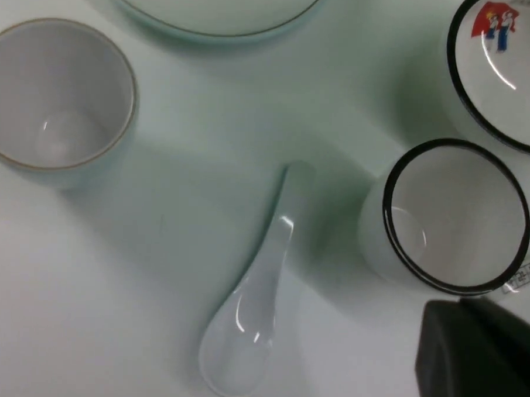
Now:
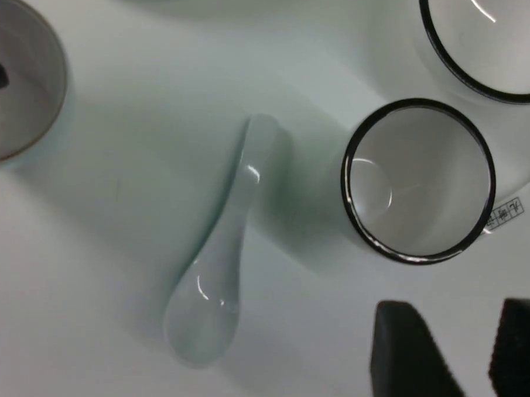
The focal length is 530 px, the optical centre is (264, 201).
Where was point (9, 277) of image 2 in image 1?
[50, 301]
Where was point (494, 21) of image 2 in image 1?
[514, 89]
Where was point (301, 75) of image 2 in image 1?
[337, 130]
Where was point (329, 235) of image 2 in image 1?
[362, 281]
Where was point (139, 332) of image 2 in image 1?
[171, 366]
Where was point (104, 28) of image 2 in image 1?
[160, 79]
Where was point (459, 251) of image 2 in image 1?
[497, 283]
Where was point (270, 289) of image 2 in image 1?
[304, 331]
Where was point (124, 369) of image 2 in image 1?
out of view
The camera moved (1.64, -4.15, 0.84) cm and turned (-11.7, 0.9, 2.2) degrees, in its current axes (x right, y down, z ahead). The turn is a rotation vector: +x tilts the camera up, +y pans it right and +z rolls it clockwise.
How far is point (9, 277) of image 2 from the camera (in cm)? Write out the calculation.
Match in image 1: (50, 301)
Lens distortion: small
With the camera's turn undone = (50, 301) rotated by (11.7, -0.9, -2.2) degrees = (46, 200)
Disparity in y = 200 - 277 = -77 px
Pixels from centre = 200 - 201 = -1 px
Depth = (focal length * move down - pixels from centre * move ahead) / disparity = (530 * (-4.15) - (-1) * 0.84) / (-77) = (-2199.5 - (-0.84)) / (-77) = -2198.66 / (-77) = 28.6 cm
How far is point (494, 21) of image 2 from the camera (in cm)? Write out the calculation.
Match in image 1: (514, 89)
Lens distortion: small
With the camera's turn undone = (514, 89) rotated by (11.7, -0.9, -2.2) degrees = (514, -40)
Disparity in y = -40 - 21 = -61 px
Pixels from centre = -40 - 201 = -241 px
Depth = (focal length * move down - pixels from centre * move ahead) / disparity = (530 * (-4.15) - (-241) * 0.84) / (-61) = (-2199.5 - (-202.44)) / (-61) = -1997.06 / (-61) = 32.7 cm
